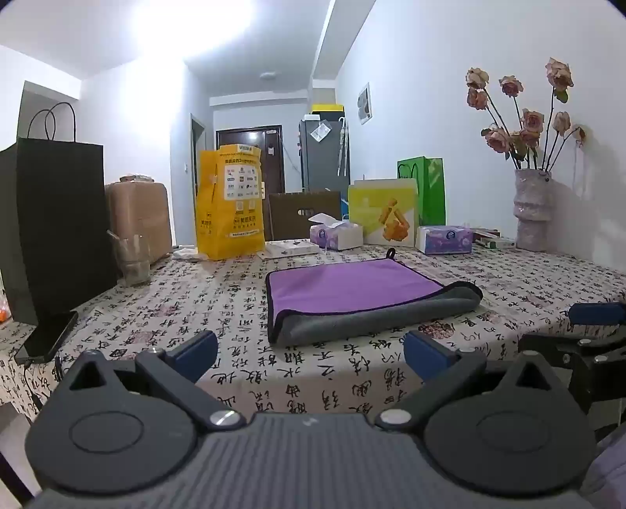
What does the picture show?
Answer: A gripper faces a table in a white-walled room, with a purple and grey cloth, bags, boxes and a vase of flowers on a printed tablecloth.
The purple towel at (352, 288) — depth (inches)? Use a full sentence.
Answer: The z-distance from the camera to the purple towel at (352, 288) is 19.1 inches.
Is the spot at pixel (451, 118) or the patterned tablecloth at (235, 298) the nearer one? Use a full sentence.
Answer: Between the spot at pixel (451, 118) and the patterned tablecloth at (235, 298), the one that comes first in depth is the patterned tablecloth at (235, 298).
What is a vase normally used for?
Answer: It is used to hold and display flowers.
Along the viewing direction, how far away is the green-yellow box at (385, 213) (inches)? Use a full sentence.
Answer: The scene depth at the green-yellow box at (385, 213) is 33.0 inches.
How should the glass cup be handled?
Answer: Grip it gently and keep it upright, since glass can break.
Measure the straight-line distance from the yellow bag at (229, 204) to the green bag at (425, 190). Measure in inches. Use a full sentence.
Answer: Measured in 3D, the distance from the yellow bag at (229, 204) to the green bag at (425, 190) is 22.9 inches.
